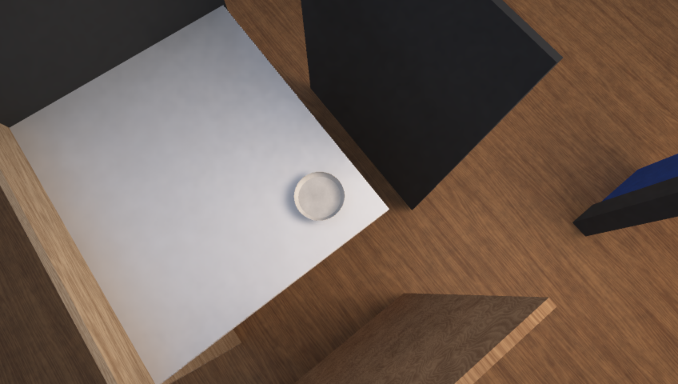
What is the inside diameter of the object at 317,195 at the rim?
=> 0.16 m
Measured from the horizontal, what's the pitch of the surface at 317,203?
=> 0°
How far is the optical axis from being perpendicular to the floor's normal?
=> 74°
